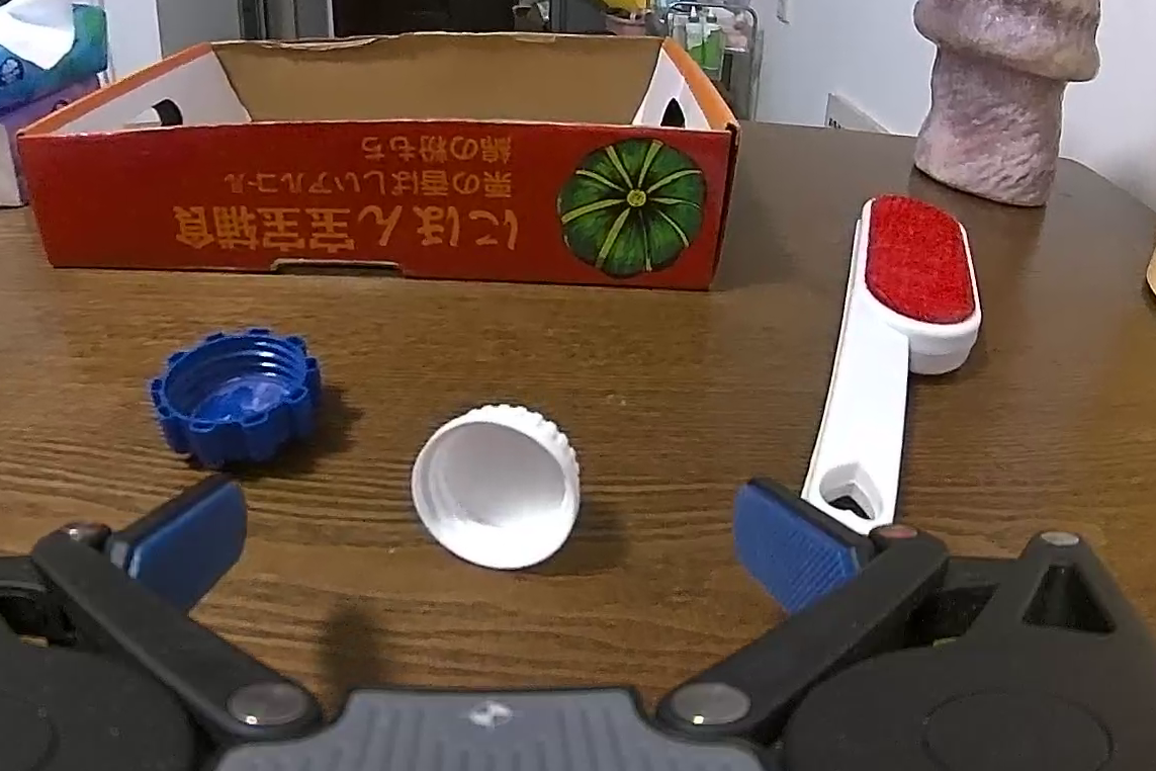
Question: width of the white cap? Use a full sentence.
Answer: Measured across, the white cap comes to 4.2 centimeters.

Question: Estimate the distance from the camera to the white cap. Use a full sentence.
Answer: From where the picture was taken, the white cap is about 18.2 centimeters away.

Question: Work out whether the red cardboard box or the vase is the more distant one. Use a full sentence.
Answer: Of the two, the red cardboard box and the vase, the farther is the vase.

